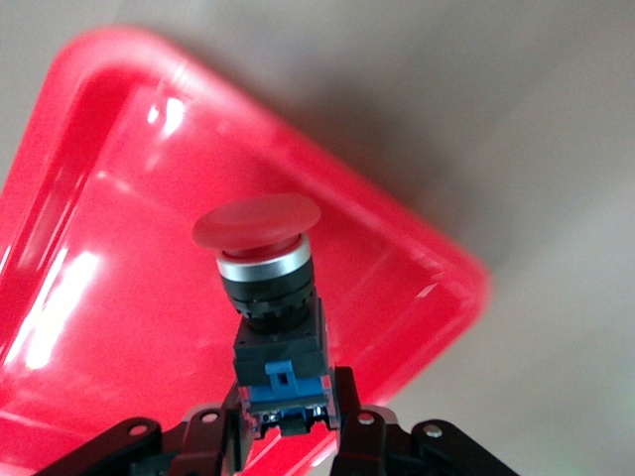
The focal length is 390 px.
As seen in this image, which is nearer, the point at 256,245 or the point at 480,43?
the point at 256,245

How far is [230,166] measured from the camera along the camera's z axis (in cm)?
20.9

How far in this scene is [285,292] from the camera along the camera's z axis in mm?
119

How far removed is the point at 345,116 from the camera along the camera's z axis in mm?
204

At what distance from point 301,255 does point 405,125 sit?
0.403 feet

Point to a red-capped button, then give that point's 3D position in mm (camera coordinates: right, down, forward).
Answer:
(260, 253), at (-19, 3, 119)

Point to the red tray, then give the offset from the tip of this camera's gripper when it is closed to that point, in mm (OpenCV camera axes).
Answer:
(90, 328), offset (-144, -4, 92)

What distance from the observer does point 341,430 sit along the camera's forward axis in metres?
0.115

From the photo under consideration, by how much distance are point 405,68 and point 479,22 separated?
0.135 ft

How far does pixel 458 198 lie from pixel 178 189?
0.165 meters

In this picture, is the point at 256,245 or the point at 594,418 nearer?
the point at 256,245

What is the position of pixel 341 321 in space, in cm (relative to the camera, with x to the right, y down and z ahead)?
(1.5, 5.6, 27.2)

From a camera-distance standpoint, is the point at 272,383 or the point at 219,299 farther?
the point at 219,299

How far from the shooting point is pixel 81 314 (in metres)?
0.250

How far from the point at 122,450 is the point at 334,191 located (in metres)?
0.137

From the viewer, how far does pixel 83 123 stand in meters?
0.175

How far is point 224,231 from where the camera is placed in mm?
122

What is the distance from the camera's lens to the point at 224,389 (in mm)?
295

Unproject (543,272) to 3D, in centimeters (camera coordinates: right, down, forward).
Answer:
(15.7, 2.1, 26.9)
